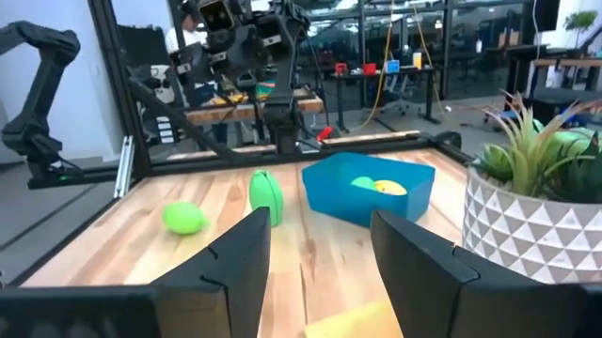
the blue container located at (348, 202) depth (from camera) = 0.45 m
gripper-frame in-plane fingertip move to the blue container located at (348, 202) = right by 0.06 m, down by 0.15 m
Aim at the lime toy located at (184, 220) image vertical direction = down
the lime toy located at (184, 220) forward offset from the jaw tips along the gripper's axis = 0.31 m
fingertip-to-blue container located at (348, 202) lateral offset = right by 0.06 m
